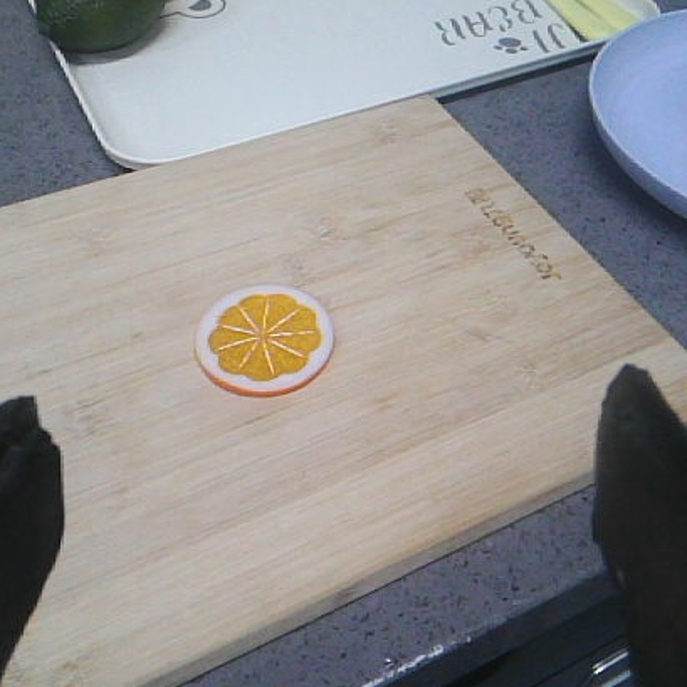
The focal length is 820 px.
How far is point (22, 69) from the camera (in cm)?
50.8
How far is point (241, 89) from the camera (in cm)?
49.5
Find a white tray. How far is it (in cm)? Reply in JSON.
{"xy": [308, 19], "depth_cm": 55.6}
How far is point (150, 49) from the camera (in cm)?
52.6
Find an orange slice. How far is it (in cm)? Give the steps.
Location: (264, 341)
Edge pixels: (195, 340), (333, 340)
Apparent span = 333 - 195 = 138 px
Physical span: about 5.7 cm
Depth = focal length * physical span / apparent span = 820 * 5.7 / 138 = 33.9 cm
